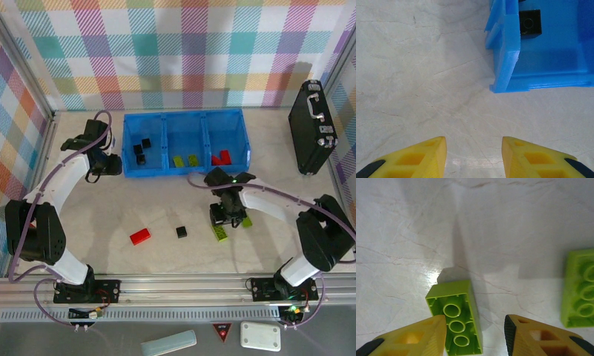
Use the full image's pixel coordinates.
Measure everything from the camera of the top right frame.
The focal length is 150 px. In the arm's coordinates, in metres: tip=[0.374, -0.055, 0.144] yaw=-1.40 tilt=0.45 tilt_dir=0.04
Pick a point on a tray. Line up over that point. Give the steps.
Tray: pixel (508, 48)
Where the gripper would land: (468, 112)
Offset right in the picture ≈ 0.025 m
Offset up in the picture ≈ 0.065 m
Picture right, in the arm's axes = (cos(yaw), sin(yaw)) = (cos(-1.40), sin(-1.40)) = (0.170, -0.985)
Picture up, in the arm's axes = (-sin(yaw), cos(yaw)) = (0.985, 0.170)
Move = offset right × picture right + offset up × picture up = 0.025 × (0.170, -0.985) + 0.065 × (0.985, 0.170) = (0.068, -0.014) m
Goal = tip + move = (0.374, -0.055) + (0.068, -0.014) = (0.442, -0.069) m
Distance to move = √(0.068² + (-0.014)²) = 0.069 m
Lined up before moving (within 0.02 m)? 0.069 ≥ 0.02, so no
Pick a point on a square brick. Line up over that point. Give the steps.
Square brick: pixel (530, 23)
Where the gripper would land: (468, 112)
Offset right in the picture ≈ 0.081 m
Offset up in the picture ≈ 0.121 m
Picture right, in the arm's axes = (cos(yaw), sin(yaw)) = (cos(-1.40), sin(-1.40)) = (0.170, -0.985)
Picture up, in the arm's axes = (-sin(yaw), cos(yaw)) = (0.985, 0.170)
Move = offset right × picture right + offset up × picture up = 0.081 × (0.170, -0.985) + 0.121 × (0.985, 0.170) = (0.133, -0.059) m
Goal = tip + move = (0.374, -0.055) + (0.133, -0.059) = (0.507, -0.114) m
Distance to move = √(0.133² + (-0.059)²) = 0.145 m
Lined up before moving (within 0.02 m)? 0.145 ≥ 0.02, so no
